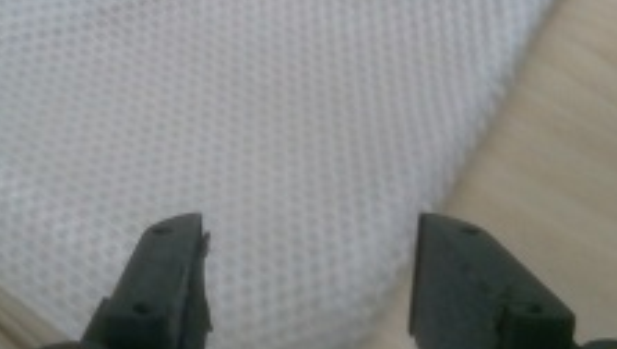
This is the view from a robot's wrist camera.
What distance separates the surface at (x=410, y=56) from the camera? In millimeters, please. Leave out the unit. 200
depth of the surface at (x=244, y=142)
In millimeters, please. Leave out the unit. 187
I'm wondering how far the surface at (x=333, y=198) is from the surface at (x=372, y=76). In millimeters, please. Leave out the unit. 45
Judging from the image, how far is the surface at (x=244, y=142) from the surface at (x=521, y=62)? In millimeters, please. Leave out the unit. 91
What distance is there between the surface at (x=242, y=48) and the surface at (x=410, y=56)? In millimeters, please. Leave out the unit. 55
Tell me the distance from the camera to the surface at (x=242, y=48). In millimeters, please. Leave out the unit. 203
What's the camera depth reading for the surface at (x=372, y=76)? In millimeters, please. Leave out the unit. 197
